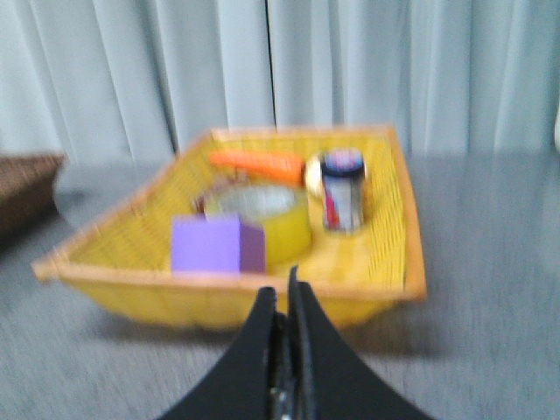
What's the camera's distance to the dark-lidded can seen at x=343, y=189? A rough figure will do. Roughly 46cm from the viewpoint.
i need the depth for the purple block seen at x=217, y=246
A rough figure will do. About 33cm.
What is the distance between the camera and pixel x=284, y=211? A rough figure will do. Approximately 43cm.
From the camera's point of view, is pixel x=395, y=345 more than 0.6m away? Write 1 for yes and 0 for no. 0
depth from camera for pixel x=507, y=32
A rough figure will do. Roughly 68cm.
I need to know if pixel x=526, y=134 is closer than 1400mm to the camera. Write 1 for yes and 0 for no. 1
